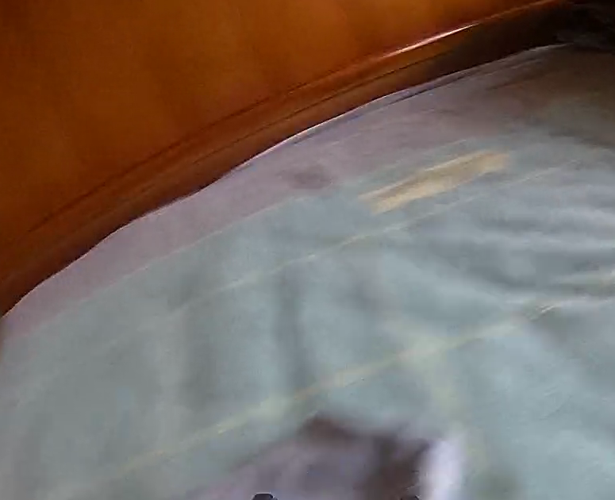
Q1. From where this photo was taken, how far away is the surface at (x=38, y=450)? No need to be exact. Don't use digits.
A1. Three hundred sixty-two millimetres

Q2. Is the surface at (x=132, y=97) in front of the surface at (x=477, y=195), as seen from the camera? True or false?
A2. False

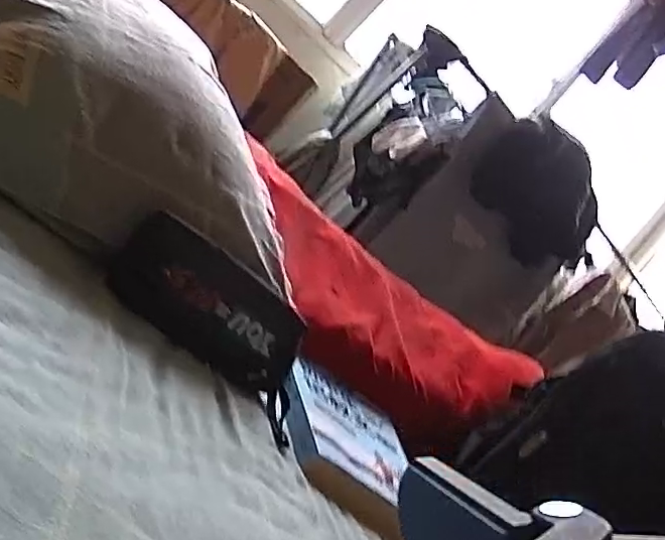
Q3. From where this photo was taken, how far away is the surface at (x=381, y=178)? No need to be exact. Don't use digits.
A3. Two thousand sixty-five millimetres

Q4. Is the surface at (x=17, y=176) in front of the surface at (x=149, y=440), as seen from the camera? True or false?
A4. False

